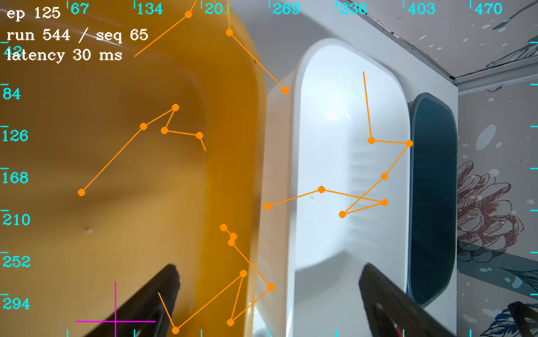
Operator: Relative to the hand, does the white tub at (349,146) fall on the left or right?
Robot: right
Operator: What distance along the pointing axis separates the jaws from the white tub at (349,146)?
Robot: ~167 millimeters
